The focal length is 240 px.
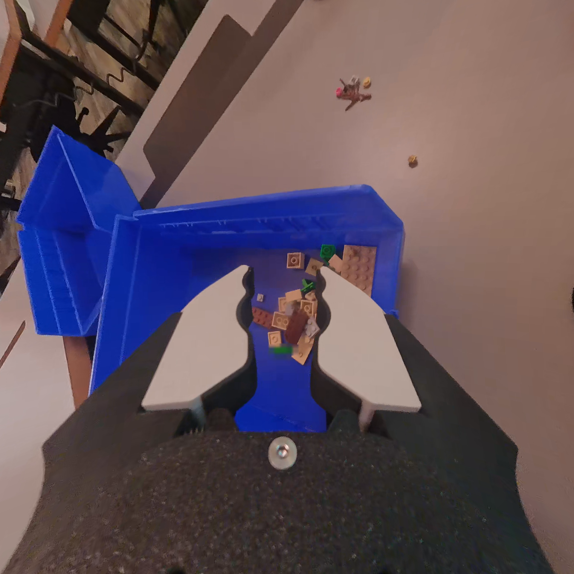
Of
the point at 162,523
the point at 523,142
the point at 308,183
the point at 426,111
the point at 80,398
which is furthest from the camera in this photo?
the point at 80,398

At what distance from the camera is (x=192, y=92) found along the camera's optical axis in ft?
1.29

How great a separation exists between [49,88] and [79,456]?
1848 millimetres

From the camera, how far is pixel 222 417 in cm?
5.8

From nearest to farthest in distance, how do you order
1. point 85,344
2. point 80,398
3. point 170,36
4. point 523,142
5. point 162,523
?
point 162,523
point 523,142
point 80,398
point 85,344
point 170,36

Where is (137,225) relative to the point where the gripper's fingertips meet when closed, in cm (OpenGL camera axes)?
(-17.1, 6.1, -13.4)

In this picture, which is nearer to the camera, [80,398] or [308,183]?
[308,183]

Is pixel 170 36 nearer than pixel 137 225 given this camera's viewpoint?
No

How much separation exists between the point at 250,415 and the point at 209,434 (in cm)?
24.8

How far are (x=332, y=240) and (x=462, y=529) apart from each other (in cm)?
19.5

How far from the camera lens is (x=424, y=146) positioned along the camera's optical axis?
0.704 ft

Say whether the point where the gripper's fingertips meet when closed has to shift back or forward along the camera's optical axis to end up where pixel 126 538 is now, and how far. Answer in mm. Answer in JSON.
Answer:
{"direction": "back", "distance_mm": 105}

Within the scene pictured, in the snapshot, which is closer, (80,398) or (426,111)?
(426,111)

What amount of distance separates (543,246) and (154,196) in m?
0.50

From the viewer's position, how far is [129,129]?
1.86 m

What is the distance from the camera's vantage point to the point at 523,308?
17.3cm

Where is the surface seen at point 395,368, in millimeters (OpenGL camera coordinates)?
(32, -24, -72)

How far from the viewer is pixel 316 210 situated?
167 mm

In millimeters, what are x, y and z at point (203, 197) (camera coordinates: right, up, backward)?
(-124, 132, -357)

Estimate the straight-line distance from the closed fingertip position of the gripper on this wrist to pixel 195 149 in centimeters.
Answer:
34.2

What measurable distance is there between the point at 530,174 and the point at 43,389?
71.9 centimetres

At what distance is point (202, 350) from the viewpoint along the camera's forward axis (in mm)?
76

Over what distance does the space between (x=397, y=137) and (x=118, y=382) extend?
0.904 feet

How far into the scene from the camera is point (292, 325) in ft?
0.78

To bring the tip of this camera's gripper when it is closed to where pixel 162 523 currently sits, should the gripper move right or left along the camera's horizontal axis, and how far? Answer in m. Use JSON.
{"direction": "left", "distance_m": 0.019}

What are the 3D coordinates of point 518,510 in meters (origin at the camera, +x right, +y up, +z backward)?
(0.043, -0.042, -0.045)

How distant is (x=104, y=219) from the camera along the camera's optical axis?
31.9 centimetres
